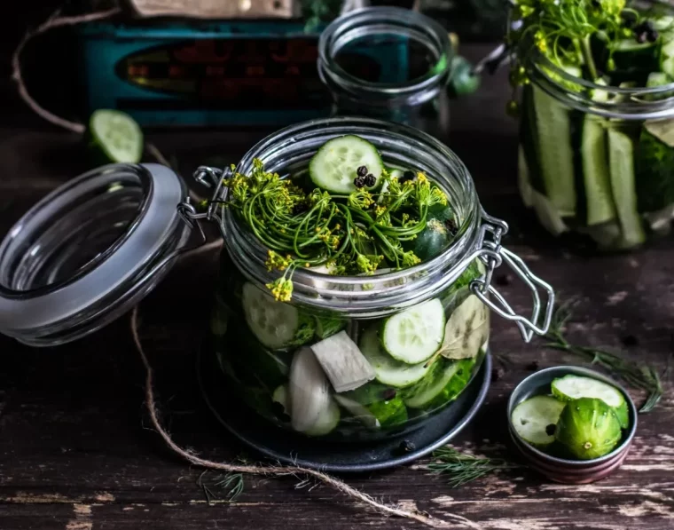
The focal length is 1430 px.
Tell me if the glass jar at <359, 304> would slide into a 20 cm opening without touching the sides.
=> yes
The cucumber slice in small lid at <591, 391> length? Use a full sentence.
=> The longest side of the cucumber slice in small lid at <591, 391> is approximately 3.4 cm.
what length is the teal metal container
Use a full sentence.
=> Based on the photo, the length of the teal metal container is estimated at 17.1 cm.
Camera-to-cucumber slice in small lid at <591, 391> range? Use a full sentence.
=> Relative to the camera, the cucumber slice in small lid at <591, 391> sits at a depth of 62.0 cm.
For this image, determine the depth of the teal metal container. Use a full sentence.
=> The teal metal container is at a depth of 76.4 cm.
